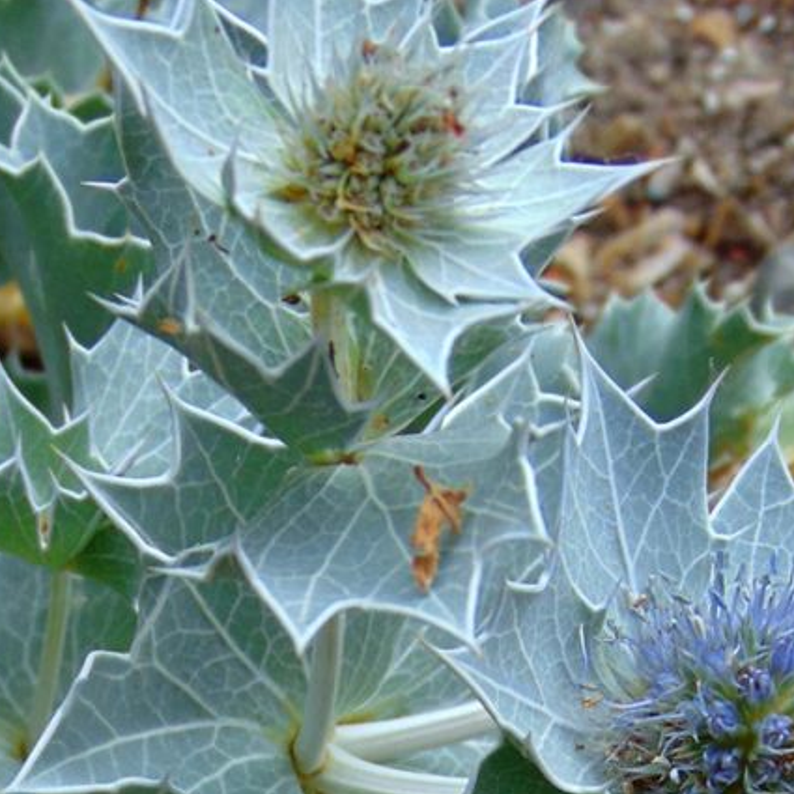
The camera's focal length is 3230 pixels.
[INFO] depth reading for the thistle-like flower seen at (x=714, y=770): 11.8 inches
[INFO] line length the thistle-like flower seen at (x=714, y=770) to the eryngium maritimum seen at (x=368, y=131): 2.6 inches
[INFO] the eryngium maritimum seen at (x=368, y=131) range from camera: 11.3 inches
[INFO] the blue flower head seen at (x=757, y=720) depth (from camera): 11.8 inches
